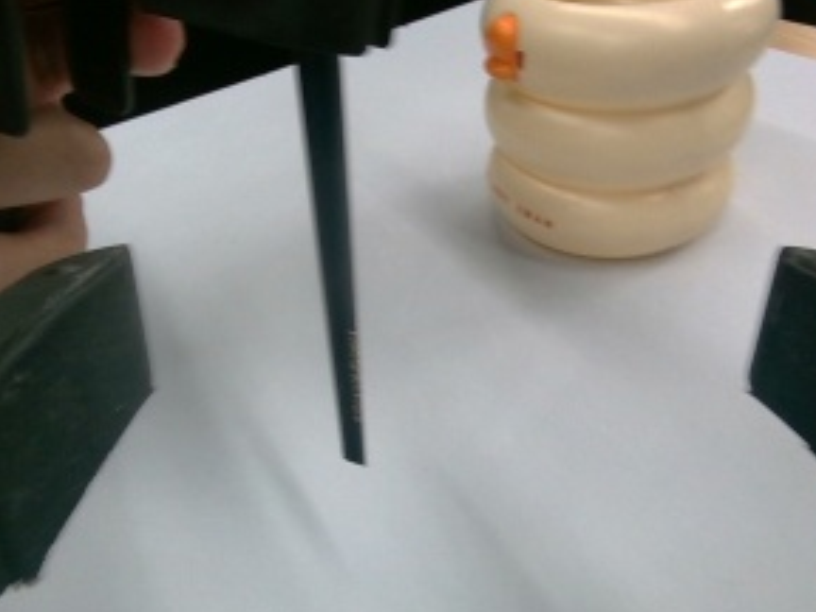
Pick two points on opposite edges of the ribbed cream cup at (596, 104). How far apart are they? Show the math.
Physical size ≈ 9.7 cm
Endpoints: (485, 104), (752, 104)
Size in pixels = 752 - 485 = 267 px
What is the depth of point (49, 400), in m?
0.068
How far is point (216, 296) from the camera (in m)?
0.268
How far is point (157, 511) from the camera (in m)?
0.192
